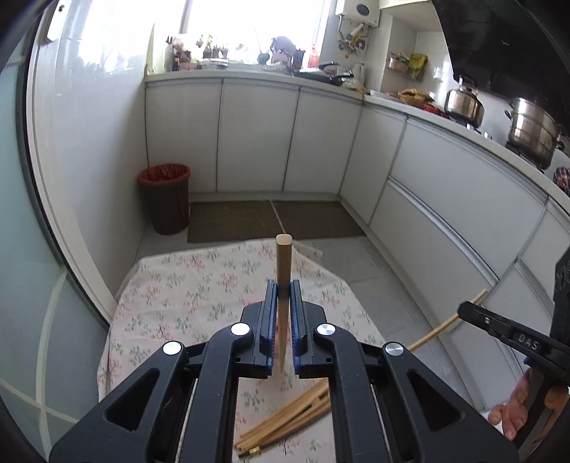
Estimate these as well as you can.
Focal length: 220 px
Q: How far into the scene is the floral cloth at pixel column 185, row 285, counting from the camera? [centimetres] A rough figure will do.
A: I'd estimate 49 centimeters.
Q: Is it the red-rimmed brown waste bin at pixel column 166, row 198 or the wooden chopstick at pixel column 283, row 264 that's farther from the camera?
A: The red-rimmed brown waste bin is further.
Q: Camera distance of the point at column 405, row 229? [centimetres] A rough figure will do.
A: The point at column 405, row 229 sits about 90 centimeters away.
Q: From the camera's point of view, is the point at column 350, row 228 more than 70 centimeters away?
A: Yes.
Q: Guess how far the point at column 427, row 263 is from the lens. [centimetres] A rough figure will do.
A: The camera is 78 centimeters from the point at column 427, row 263.
